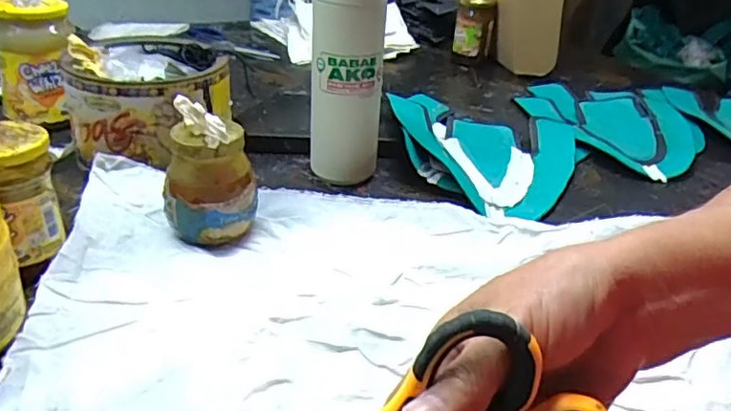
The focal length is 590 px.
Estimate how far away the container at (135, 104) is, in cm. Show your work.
Opposite edges: (64, 104), (232, 104)
Actual span ≈ 17.2 cm
Apparent span = 232 - 64 = 168 px
Depth = focal length × actual span / apparent span = 590 × 17.2 / 168 = 60.4 cm
